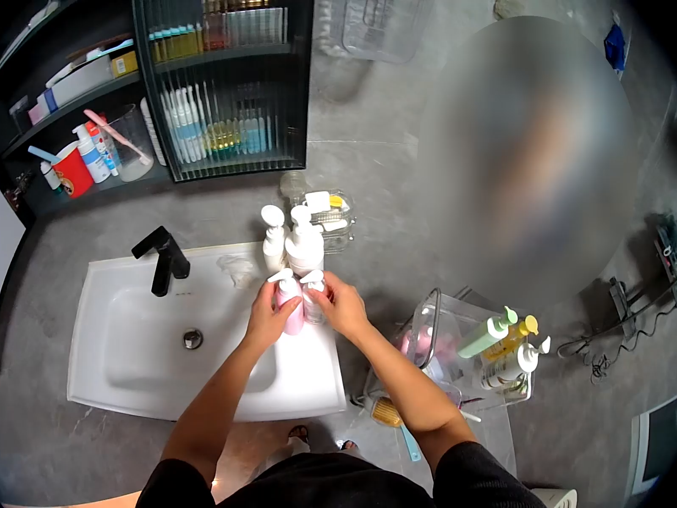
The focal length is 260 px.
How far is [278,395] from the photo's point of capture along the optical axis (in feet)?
1.69

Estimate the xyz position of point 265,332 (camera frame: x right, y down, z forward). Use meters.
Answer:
(-0.122, 0.132, 0.415)

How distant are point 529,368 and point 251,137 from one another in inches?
28.97

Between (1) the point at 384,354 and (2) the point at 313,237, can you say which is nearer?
(1) the point at 384,354

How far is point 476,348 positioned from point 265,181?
2.251 feet

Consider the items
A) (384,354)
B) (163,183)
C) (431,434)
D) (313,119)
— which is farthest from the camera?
(163,183)

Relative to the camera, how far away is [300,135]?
0.37 metres

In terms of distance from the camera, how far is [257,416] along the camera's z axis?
0.50 metres

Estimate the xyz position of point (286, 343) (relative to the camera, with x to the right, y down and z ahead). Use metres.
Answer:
(-0.120, 0.210, 0.580)

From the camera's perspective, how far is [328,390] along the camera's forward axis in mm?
523

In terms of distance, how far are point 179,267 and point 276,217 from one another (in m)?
0.35

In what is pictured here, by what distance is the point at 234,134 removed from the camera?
0.35 metres

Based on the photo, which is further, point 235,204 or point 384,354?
point 235,204

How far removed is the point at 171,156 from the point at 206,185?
0.22m

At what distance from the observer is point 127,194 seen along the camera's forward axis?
53.2 cm

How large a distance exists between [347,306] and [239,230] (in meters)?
0.38

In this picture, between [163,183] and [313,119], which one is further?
[163,183]

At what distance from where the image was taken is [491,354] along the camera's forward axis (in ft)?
2.11

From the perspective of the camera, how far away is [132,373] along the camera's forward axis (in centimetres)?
46.5

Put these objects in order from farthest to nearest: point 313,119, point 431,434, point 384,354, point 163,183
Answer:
1. point 163,183
2. point 313,119
3. point 384,354
4. point 431,434

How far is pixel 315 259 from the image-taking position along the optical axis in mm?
515

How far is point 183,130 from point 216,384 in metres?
0.39

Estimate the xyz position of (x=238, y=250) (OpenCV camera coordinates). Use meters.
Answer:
(-0.277, -0.011, 0.687)
